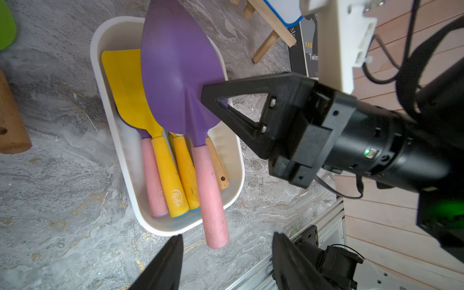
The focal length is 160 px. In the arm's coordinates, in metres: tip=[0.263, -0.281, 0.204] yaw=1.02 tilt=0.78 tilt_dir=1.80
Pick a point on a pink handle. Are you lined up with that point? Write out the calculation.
Pink handle: pixel (213, 215)
Spot straight below the gripper: (166, 196)
Offset right in the image ~ 0.023 m
Offset up in the image ~ -0.006 m
Image right, in the arm's axes = (cos(yaw), sin(yaw)) = (cos(1.02), sin(1.02)) = (0.523, 0.852)
Image up, in the arm's axes = (-sin(yaw), cos(yaw)) = (-0.852, 0.523)
Move = offset right * image right + offset up * image up = 0.023 * (0.523, 0.852) + (-0.006) * (-0.852, 0.523) = (0.017, 0.016) m
Goal = tip + move = (0.263, -0.281) + (0.017, 0.016) = (0.280, -0.265) m
Distance to move = sqrt(0.017**2 + 0.016**2) = 0.023 m
Lined up (within 0.02 m)? 0.023 >= 0.02, so no
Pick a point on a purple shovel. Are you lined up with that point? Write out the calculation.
Purple shovel: pixel (181, 64)
Spot straight below the gripper: (166, 196)
Offset right in the image ~ -0.014 m, ignoring height (the point only appears right of the landing spot because of the viewpoint)
Offset up in the image ~ 0.114 m
Image right, in the arm's axes = (cos(yaw), sin(yaw)) = (cos(1.02), sin(1.02)) = (0.523, 0.852)
Image up, in the arm's axes = (-sin(yaw), cos(yaw)) = (-0.852, 0.523)
Move = offset right * image right + offset up * image up = -0.014 * (0.523, 0.852) + 0.114 * (-0.852, 0.523) = (-0.104, 0.048) m
Goal = tip + move = (0.263, -0.281) + (-0.104, 0.048) = (0.159, -0.233) m
Distance to move = sqrt((-0.104)**2 + 0.048**2) = 0.115 m
Lined up (within 0.02 m)? 0.115 >= 0.02, so no
